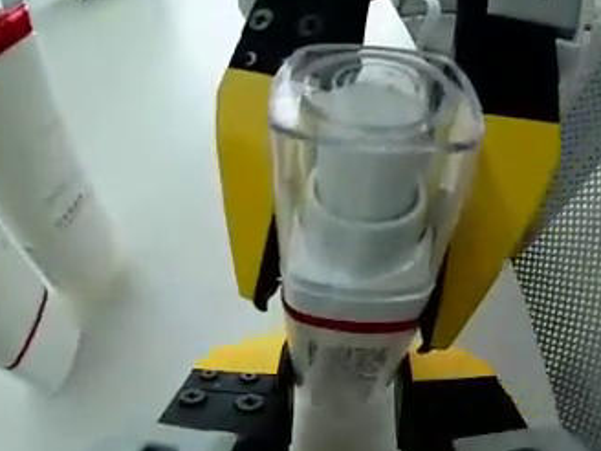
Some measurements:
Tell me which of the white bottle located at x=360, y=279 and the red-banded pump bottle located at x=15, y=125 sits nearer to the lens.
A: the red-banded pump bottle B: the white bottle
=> B
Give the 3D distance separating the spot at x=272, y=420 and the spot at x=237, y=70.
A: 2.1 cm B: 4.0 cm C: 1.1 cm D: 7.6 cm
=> D
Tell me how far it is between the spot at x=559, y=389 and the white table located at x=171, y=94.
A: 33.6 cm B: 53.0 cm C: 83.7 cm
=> A
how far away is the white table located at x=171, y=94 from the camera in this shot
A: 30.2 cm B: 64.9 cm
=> A
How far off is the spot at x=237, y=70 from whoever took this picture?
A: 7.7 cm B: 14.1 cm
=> A
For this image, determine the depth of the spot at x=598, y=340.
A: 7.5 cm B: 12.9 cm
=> B
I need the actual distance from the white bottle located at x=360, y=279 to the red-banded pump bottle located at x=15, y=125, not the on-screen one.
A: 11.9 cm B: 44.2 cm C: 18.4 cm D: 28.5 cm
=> A
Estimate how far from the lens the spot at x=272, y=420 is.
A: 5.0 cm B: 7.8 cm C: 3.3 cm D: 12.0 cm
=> B
